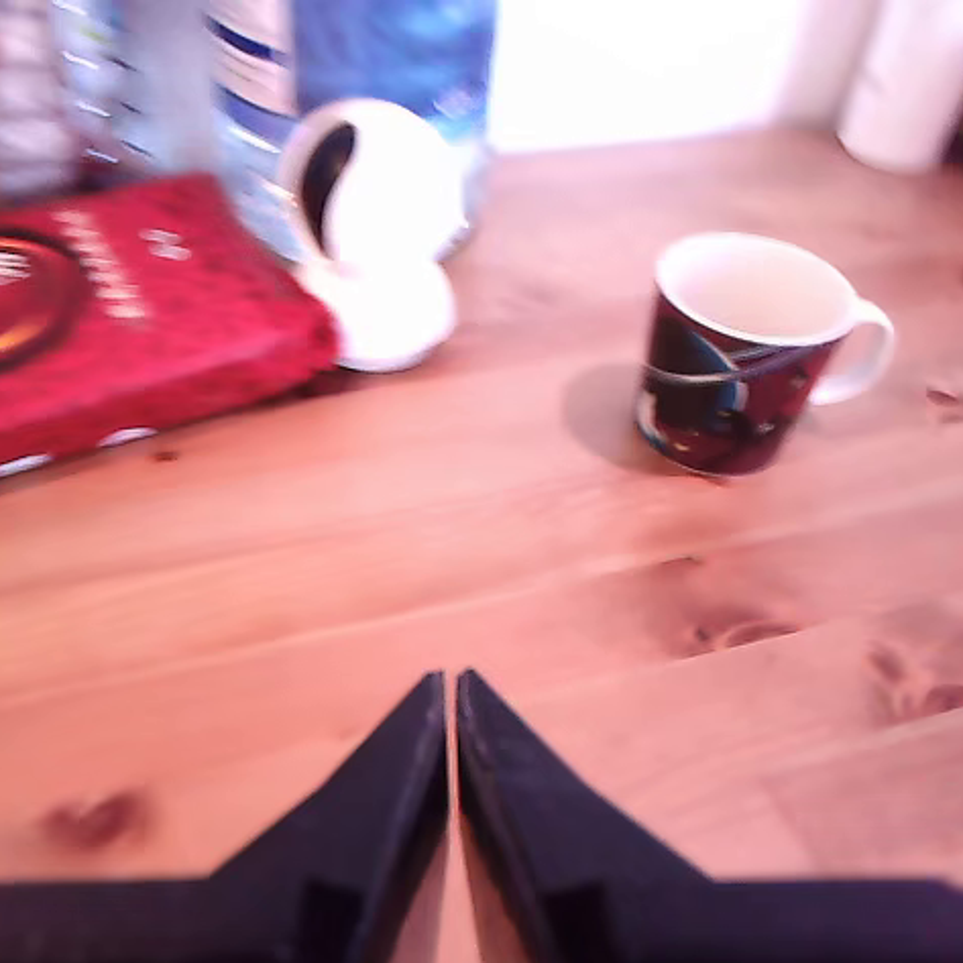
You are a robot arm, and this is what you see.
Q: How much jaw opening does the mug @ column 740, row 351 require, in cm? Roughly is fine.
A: My estimate is 11 cm.
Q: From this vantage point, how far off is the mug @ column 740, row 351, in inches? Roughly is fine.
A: The mug @ column 740, row 351 sits about 14 in away.
